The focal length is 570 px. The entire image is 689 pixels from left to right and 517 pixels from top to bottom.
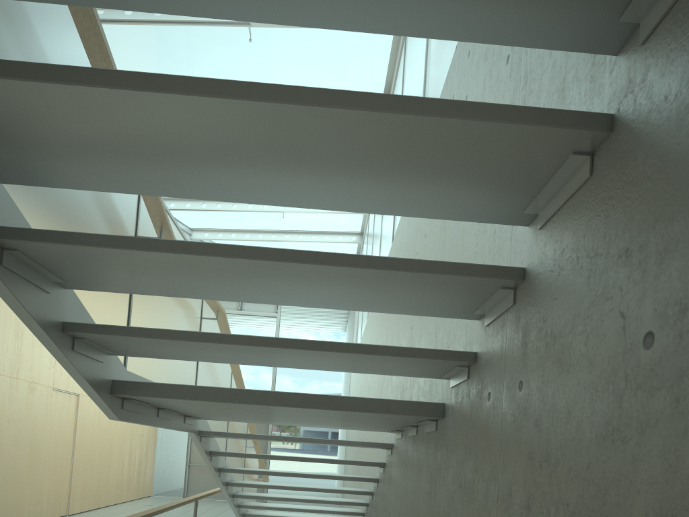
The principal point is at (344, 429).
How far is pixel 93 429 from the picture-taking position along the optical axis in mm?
10296

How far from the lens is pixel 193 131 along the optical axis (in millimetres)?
1261

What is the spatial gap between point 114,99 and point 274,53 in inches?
271

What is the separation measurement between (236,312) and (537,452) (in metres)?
13.7

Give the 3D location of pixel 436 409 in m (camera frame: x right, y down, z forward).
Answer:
(0.42, -0.09, 2.62)

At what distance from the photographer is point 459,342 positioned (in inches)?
94.7

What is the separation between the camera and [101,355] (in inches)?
95.5

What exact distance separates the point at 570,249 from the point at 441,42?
10.3 feet

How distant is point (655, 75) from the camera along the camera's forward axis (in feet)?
3.32

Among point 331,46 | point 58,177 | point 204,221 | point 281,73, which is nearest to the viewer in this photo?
point 58,177

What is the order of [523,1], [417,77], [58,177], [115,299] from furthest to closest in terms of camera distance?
[417,77] > [115,299] > [58,177] > [523,1]

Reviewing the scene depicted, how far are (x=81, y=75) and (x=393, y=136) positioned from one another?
0.63 meters

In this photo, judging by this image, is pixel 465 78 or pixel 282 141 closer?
pixel 282 141

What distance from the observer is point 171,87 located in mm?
1129

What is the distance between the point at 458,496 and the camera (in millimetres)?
2244

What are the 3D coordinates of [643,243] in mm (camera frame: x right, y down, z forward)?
(530, -330, 1012)

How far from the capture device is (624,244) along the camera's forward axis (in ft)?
3.54

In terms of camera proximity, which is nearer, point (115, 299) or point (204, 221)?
point (115, 299)

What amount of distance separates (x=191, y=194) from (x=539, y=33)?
3.06ft

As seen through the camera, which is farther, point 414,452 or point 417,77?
point 417,77

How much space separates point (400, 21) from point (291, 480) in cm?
1346

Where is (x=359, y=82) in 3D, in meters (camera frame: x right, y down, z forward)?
(0.20, -4.51, 7.43)

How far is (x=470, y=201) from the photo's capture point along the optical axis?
151 centimetres
